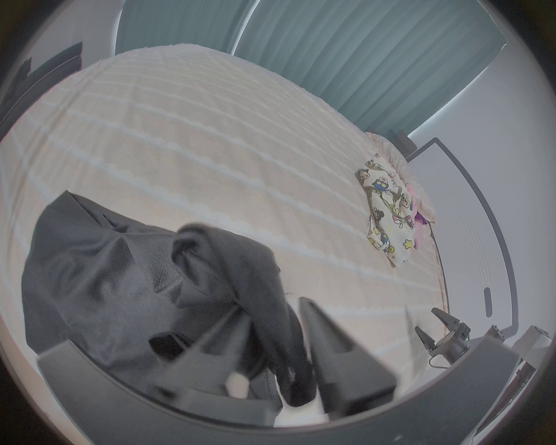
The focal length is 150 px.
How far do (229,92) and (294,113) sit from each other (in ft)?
0.733

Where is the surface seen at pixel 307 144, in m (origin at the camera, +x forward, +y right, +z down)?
(0.365, 0.080, -0.207)

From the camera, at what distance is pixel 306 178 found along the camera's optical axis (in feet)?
0.944

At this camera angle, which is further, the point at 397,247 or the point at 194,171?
the point at 397,247

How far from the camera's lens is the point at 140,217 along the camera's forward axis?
0.128 metres

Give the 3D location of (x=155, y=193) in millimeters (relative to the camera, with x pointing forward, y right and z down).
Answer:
(145, -144, -34)

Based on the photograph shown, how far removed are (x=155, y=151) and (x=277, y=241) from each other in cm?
21.7

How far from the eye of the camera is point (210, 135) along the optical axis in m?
0.223

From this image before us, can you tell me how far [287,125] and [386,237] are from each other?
38.3 cm

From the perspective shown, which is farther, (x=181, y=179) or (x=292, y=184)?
(x=292, y=184)

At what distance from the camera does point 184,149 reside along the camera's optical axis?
0.620 ft

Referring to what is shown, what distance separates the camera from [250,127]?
28.6cm

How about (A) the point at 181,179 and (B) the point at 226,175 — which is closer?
(A) the point at 181,179

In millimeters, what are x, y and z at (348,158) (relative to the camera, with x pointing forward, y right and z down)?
(463, 242, -222)

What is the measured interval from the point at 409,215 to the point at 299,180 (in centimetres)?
35.7

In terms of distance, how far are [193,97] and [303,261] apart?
0.413 m

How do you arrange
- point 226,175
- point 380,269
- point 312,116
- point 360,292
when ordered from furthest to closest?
point 312,116
point 380,269
point 360,292
point 226,175

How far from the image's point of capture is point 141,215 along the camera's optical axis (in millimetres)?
129

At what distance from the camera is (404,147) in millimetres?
1033

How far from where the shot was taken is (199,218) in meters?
0.162

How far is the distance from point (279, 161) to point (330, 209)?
134mm

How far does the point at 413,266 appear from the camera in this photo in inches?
15.45

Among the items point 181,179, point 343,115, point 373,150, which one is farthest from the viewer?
point 343,115
